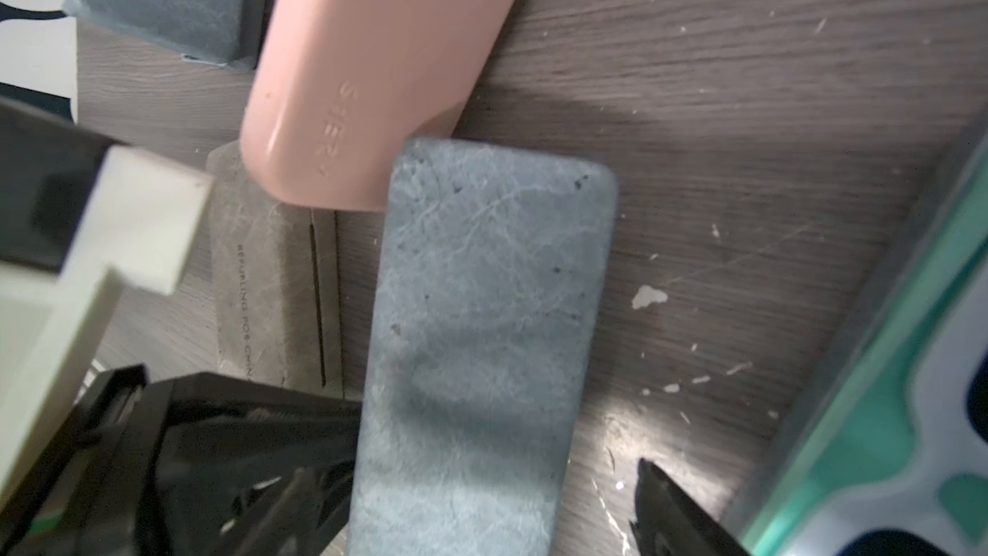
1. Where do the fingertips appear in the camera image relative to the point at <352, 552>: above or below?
Above
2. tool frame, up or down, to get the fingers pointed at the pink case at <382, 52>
Up
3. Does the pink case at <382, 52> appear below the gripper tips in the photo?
No
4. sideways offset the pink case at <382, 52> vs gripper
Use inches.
Left by 1.3 in
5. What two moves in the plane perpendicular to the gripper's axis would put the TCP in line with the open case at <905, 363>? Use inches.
Right by 3.8 in, then up by 1.1 in
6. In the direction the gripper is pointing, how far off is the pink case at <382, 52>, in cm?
6.5 cm
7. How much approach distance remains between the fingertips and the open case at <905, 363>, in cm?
0.8 cm
